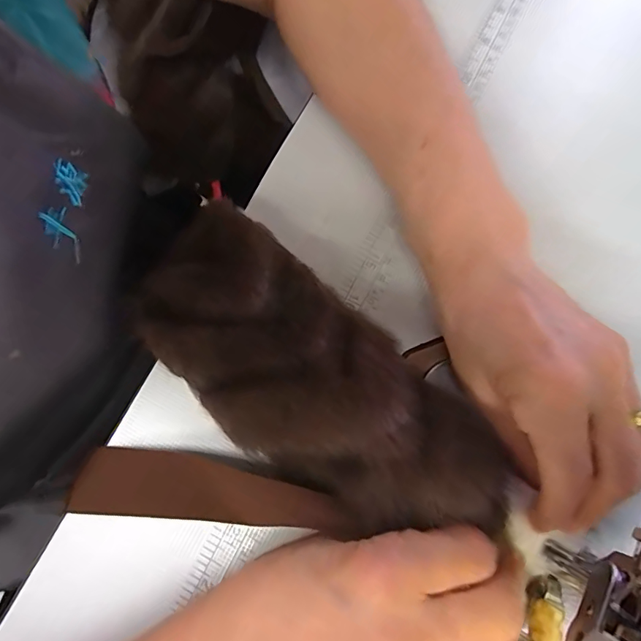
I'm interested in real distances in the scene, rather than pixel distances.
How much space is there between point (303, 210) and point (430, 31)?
0.339 ft

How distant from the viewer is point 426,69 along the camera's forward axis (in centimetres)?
20.5

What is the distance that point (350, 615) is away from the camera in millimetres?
143

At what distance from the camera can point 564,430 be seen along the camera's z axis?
152 millimetres

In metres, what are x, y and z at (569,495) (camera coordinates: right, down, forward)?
(0.091, 0.064, 0.162)

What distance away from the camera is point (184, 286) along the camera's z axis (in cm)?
21.5

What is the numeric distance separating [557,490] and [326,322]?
0.111m

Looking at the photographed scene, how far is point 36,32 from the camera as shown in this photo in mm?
177

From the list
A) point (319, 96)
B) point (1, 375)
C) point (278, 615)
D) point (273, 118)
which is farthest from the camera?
point (273, 118)

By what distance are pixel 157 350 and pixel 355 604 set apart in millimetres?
138

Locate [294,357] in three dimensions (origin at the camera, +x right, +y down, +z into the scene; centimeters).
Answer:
(-1.1, 1.6, 19.3)

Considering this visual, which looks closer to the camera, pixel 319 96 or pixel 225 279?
pixel 225 279

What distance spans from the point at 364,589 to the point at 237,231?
0.163 metres

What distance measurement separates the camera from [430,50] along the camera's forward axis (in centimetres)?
20.6

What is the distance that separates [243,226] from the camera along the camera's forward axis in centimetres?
22.3

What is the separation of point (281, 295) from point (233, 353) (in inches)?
1.36

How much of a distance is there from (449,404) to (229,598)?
114 mm

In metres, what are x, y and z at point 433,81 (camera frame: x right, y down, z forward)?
(0.052, -0.111, 0.206)

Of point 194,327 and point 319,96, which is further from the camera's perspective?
point 319,96

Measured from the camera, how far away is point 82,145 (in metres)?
0.195

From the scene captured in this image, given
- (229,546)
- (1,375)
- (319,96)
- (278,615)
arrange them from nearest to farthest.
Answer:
(278,615), (1,375), (229,546), (319,96)

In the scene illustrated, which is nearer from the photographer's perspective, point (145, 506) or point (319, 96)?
point (145, 506)

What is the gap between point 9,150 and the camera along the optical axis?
169 millimetres
